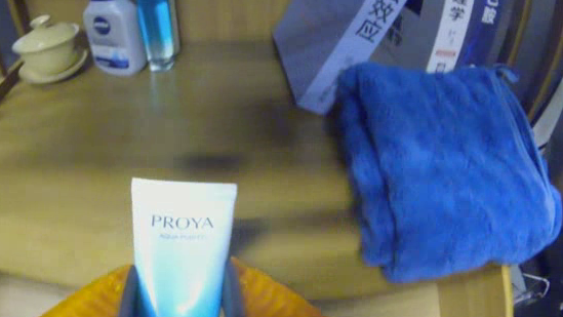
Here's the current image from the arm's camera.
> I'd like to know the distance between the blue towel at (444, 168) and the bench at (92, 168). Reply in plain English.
About 25.8 centimeters.
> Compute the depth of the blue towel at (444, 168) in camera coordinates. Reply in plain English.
Somewhere near 19.6 centimeters.
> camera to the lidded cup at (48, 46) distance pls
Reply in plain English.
Looks like 27.4 centimeters.
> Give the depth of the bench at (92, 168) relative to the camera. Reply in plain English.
Roughly 23.7 centimeters from the viewpoint.
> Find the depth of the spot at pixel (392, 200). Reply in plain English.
That's 19.2 centimeters.
